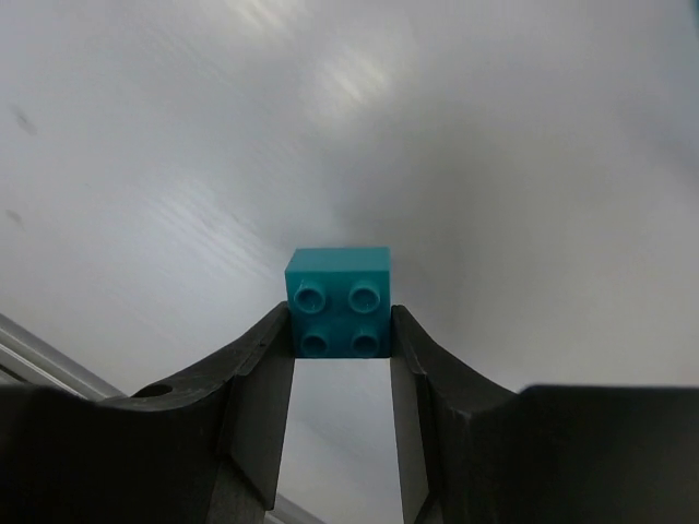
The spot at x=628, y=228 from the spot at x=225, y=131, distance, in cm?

Around 16.2 centimeters.

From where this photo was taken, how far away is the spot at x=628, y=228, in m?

Around 0.168 meters.

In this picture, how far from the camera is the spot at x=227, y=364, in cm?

Around 9.1 centimeters.

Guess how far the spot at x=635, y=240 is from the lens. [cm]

Around 16.9 centimeters.

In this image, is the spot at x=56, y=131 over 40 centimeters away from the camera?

No.

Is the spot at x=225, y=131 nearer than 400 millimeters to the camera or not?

Yes.

